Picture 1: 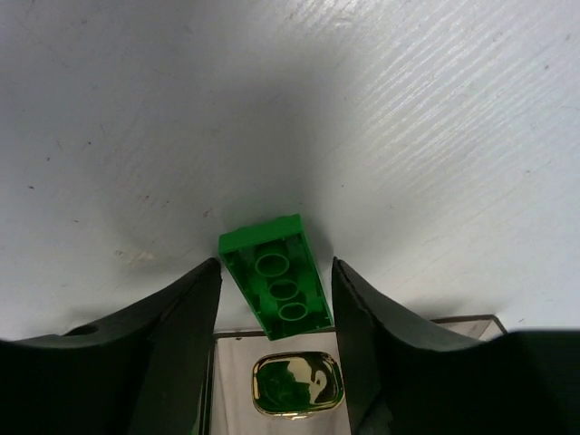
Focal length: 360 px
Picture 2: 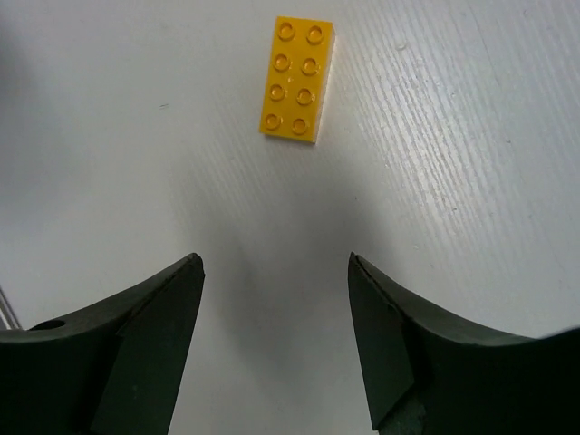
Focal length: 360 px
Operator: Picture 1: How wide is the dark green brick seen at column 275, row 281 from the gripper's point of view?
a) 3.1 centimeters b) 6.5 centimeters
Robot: a) 3.1 centimeters
